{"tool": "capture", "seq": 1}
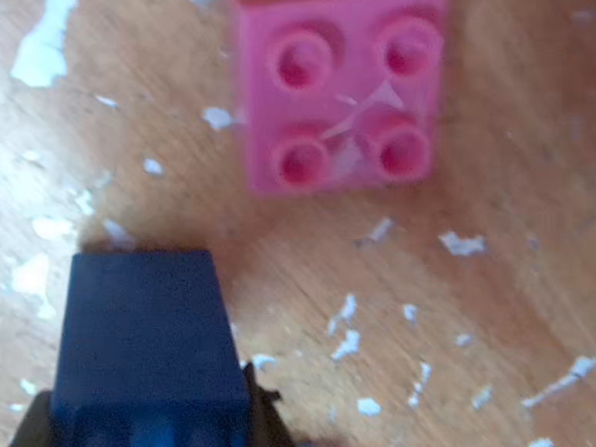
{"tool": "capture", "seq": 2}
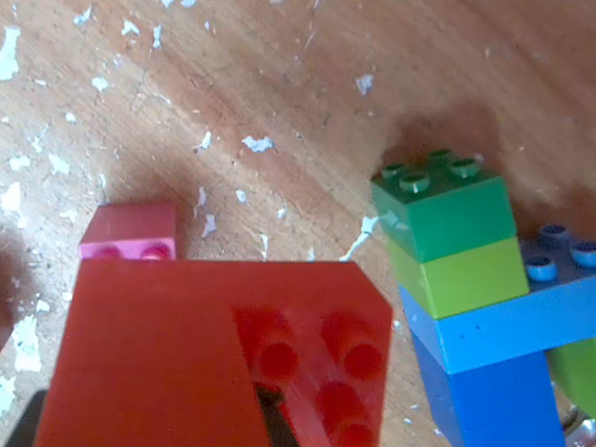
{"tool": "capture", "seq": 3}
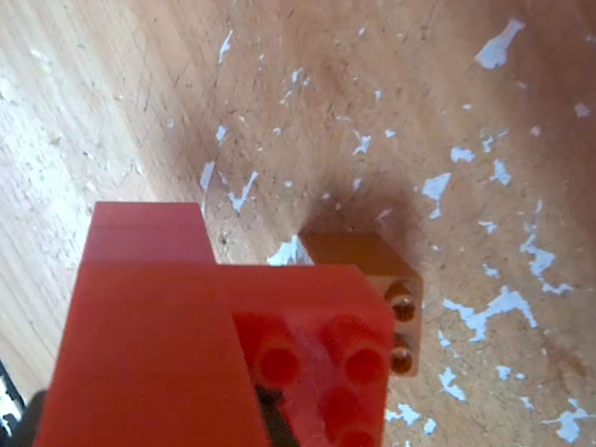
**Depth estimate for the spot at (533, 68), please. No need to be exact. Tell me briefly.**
Roughly 21 centimetres from the viewpoint.

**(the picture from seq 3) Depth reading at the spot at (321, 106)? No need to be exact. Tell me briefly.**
Its depth is about 20 centimetres.

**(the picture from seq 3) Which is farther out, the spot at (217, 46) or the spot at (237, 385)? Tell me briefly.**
The spot at (217, 46) is further.

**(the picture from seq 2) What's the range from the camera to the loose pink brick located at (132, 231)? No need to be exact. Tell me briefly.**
Its depth is about 17 centimetres.

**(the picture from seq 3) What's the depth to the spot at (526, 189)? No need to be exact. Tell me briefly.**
Estimated at 22 centimetres.

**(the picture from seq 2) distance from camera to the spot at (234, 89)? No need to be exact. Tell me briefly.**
Close to 19 centimetres.

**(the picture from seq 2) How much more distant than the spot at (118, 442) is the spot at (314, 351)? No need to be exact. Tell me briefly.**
It's 4 centimetres farther away.

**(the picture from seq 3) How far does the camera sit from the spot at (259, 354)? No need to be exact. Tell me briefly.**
It's about 10 centimetres away.

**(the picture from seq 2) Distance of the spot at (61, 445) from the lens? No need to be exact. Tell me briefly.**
It's about 7 centimetres away.

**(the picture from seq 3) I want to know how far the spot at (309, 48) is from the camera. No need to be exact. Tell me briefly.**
19 centimetres.

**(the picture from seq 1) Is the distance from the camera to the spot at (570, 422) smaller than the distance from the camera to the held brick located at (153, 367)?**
nope

